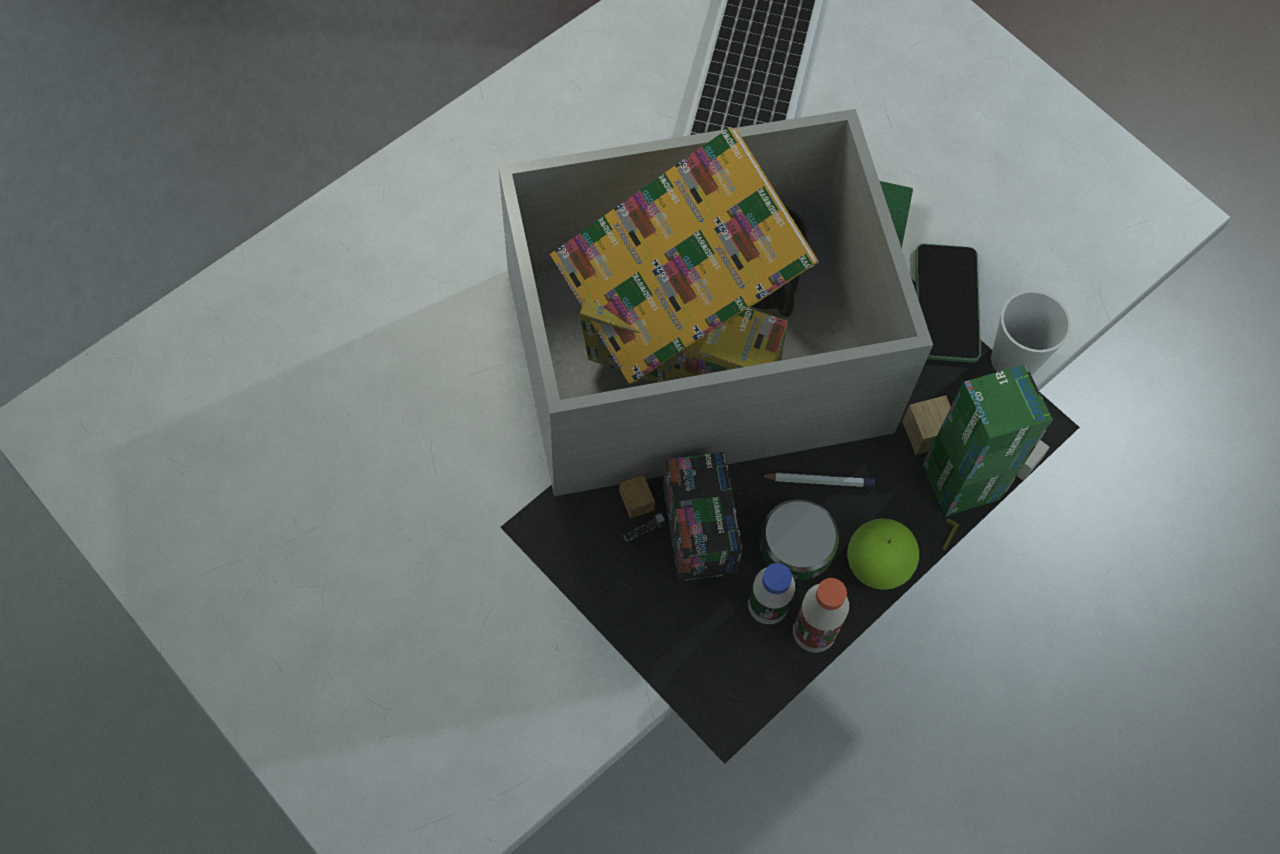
the bottle at (821, 615) range from camera	1.59 m
nearest to cam (the can at (799, 538)|the spot at pixel (857, 656))	the can at (799, 538)
the bolt at (646, 527) depth value	1.73 m
camera depth of the spot at pixel (517, 729)	1.64 m
distance from camera to the spot at pixel (550, 477)	1.75 m
farther one between the spot at pixel (946, 109) and the spot at pixel (593, 455)	the spot at pixel (946, 109)
camera depth of the spot at pixel (216, 163)	2.75 m
